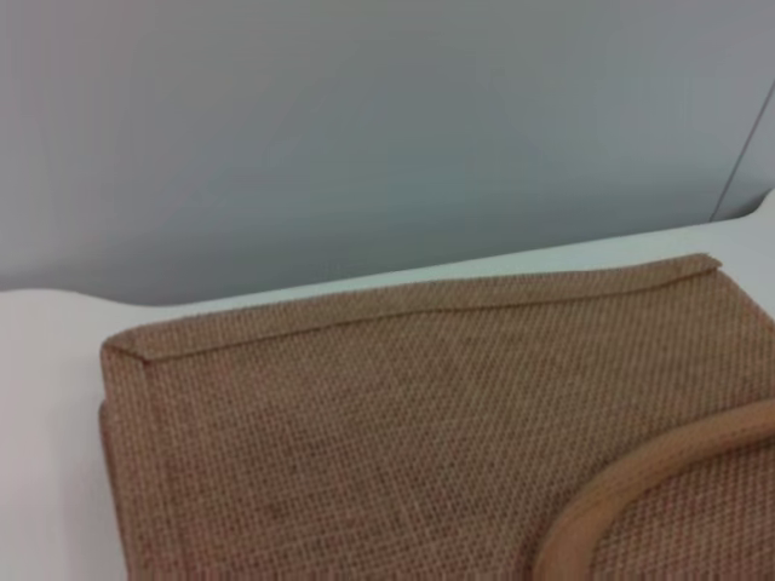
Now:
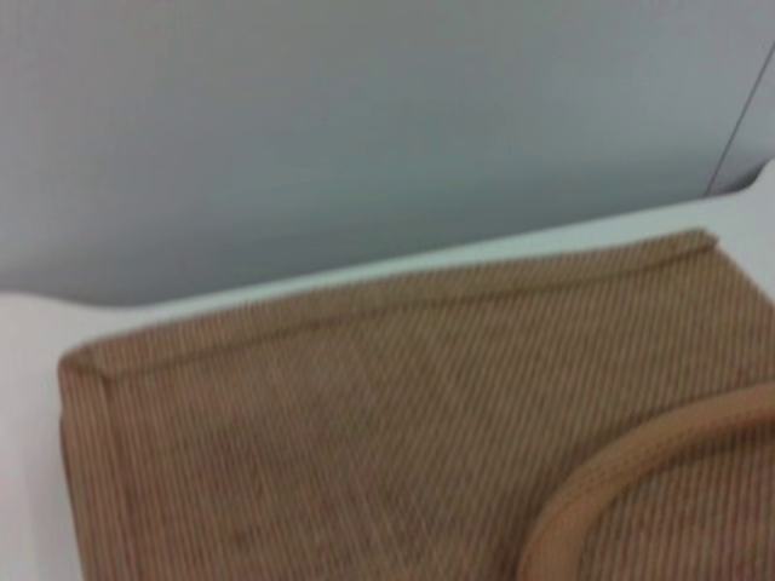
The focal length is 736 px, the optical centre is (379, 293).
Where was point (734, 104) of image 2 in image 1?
[739, 136]
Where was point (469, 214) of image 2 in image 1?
[485, 231]
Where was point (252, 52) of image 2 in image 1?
[294, 72]
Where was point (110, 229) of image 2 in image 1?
[152, 232]
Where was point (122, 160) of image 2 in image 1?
[168, 167]
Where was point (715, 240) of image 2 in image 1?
[717, 264]
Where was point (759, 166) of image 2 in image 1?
[762, 195]
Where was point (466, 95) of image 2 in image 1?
[488, 118]
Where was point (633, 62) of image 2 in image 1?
[645, 93]
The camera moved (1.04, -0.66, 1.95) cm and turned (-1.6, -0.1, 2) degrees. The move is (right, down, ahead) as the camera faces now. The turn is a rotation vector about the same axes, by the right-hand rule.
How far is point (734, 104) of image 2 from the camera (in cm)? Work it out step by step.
Match in image 1: (739, 136)
Lens distortion: small
Corrected for the turn = (739, 136) rotated by (1.6, 0.1, -2) degrees = (737, 102)
Parallax in x = 737 - 734 = 3 px, too small to triangulate
Depth ≈ 38.4 cm
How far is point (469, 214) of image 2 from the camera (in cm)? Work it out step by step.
Match in image 1: (485, 231)
Lens distortion: small
Corrected for the turn = (485, 231) rotated by (1.6, 0.1, -2) degrees = (484, 207)
Parallax in x = 484 - 469 = 15 px
Pixels from centre = 484 - 379 = 105 px
Depth = (focal length * move right - pixels from centre * move ahead) / parallax = (736 * 1.04 - 105 * 1.95) / 15 = (765.44 - 204.75) / 15 = 560.69 / 15 = 37.4 cm
